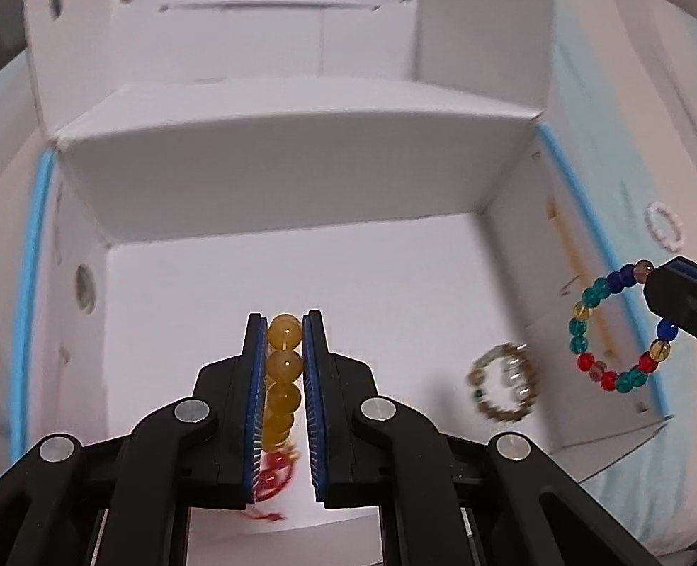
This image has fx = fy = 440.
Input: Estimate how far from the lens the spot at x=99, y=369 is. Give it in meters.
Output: 0.257 m
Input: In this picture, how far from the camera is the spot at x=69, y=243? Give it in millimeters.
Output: 224 mm
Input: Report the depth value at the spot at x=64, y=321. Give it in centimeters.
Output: 20.7 cm
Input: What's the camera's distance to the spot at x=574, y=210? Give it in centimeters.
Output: 26.8 cm
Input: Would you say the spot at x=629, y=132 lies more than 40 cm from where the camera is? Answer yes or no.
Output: yes
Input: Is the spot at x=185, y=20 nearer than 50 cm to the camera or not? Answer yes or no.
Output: yes
